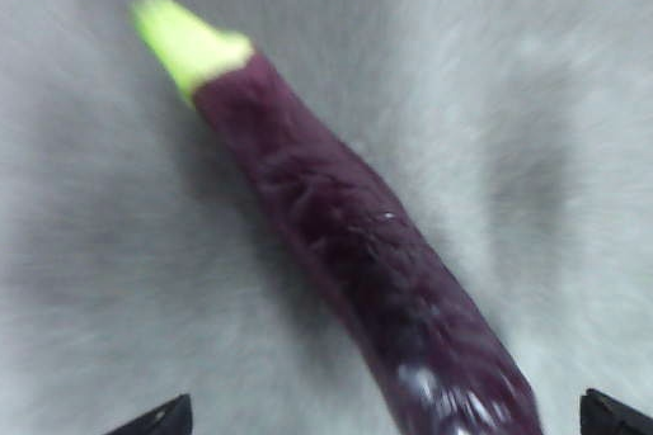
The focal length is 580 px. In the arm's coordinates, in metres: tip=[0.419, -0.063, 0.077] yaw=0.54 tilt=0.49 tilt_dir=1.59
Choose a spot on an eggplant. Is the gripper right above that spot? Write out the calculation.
Eggplant: at (366, 275)
Spot straight below the gripper: (339, 385)
Error right in the image ≈ 0.002 m
Error up in the image ≈ 0.034 m
Image right, in the arm's axes = (cos(yaw), sin(yaw)) = (cos(0.54), sin(0.54)) = (0.858, 0.514)
Image up, in the arm's axes = (-sin(yaw), cos(yaw)) = (-0.514, 0.858)
Move = error right · image right + error up · image up = 0.002 · (0.858, 0.514) + 0.034 · (-0.514, 0.858) = (-0.016, 0.030) m
Target = tip + move = (0.419, -0.063) + (-0.016, 0.030) = (0.403, -0.033) m
Length of the move = √((-0.016)² + 0.030²) = 0.034 m
Lined up (within 0.02 m)? 0.034 ≥ 0.02, so no
